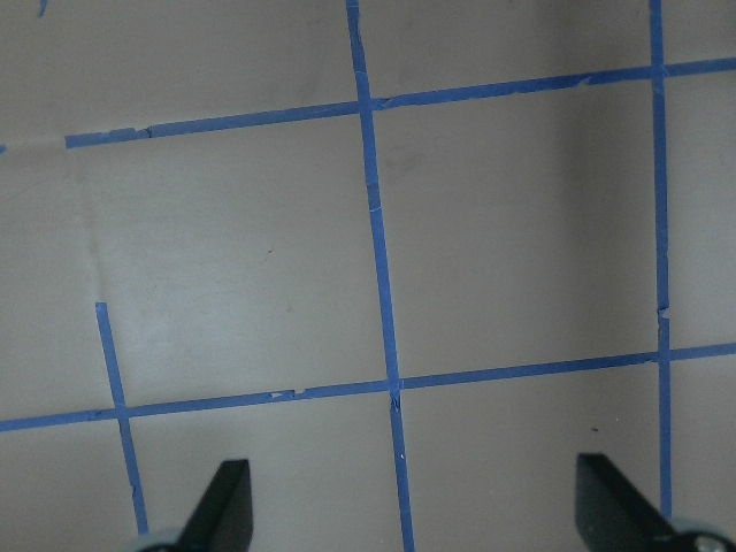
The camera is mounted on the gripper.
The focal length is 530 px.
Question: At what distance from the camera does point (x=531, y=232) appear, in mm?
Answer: Its depth is about 450 millimeters.

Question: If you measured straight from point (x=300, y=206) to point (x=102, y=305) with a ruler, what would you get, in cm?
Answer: Approximately 19.3 centimeters.

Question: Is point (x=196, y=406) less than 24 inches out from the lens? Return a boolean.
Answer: true

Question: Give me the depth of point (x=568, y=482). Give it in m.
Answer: Its depth is about 0.487 meters.

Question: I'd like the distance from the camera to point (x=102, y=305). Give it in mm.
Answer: I'd estimate 463 millimeters.

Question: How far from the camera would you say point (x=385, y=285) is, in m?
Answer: I'd estimate 0.458 meters.

